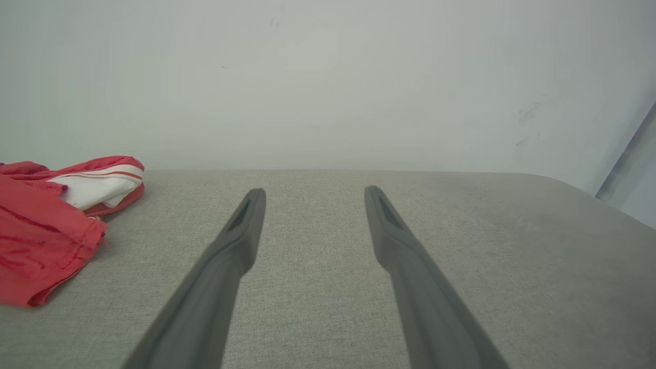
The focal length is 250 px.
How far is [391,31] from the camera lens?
1.810 feet

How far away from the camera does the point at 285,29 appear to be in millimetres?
513

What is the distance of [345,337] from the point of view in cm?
20.1

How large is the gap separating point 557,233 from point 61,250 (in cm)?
60.2

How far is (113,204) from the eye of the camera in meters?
0.30

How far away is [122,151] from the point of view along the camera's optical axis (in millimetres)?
567

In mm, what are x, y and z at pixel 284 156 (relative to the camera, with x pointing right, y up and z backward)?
(-107, 54, -639)

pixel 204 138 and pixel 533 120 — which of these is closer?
pixel 204 138

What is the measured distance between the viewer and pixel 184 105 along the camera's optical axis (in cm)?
54.5

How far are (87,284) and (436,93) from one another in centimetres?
72.3

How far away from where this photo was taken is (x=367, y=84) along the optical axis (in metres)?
0.59

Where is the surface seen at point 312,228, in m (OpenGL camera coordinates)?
(-0.016, -0.062, -0.310)

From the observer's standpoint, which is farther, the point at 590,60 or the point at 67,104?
the point at 590,60

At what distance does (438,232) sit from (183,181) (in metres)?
0.39

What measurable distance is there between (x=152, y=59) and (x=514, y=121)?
3.058ft

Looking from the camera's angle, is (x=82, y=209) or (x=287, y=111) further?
(x=287, y=111)

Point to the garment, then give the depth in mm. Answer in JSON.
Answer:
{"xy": [46, 221], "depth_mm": 216}

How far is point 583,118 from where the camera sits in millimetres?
771
